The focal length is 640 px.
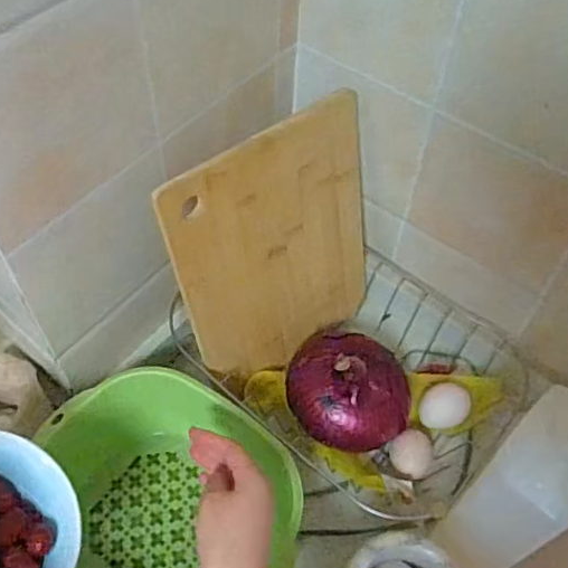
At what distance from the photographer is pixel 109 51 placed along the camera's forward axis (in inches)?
16.24

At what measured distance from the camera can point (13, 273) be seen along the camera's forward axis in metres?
0.458

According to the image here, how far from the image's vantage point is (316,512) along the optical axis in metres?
0.622

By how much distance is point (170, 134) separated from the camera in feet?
1.690

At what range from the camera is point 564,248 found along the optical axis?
561 mm

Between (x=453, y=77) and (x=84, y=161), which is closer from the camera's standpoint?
(x=84, y=161)

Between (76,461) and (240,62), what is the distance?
0.399 metres

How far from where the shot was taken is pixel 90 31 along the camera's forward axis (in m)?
0.389

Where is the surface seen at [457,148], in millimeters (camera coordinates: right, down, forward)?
(151, -119, 557)

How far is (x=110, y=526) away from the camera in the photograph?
602 mm

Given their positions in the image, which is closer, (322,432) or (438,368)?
(322,432)

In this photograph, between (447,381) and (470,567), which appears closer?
(470,567)

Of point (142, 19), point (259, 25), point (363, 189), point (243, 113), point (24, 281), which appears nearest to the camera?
point (142, 19)

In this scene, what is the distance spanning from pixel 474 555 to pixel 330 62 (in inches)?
17.26

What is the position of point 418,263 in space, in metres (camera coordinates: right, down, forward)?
(0.142, -0.023, 0.682)

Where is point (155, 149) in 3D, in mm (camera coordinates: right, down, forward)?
(-103, -109, 512)

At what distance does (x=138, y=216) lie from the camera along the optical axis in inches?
21.86

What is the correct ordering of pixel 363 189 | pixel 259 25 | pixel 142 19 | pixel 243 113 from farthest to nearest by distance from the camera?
pixel 363 189 → pixel 243 113 → pixel 259 25 → pixel 142 19

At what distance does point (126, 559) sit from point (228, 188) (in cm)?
34.1

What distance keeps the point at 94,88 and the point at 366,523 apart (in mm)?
445

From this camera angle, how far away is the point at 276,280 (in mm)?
623

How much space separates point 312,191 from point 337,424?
0.705ft
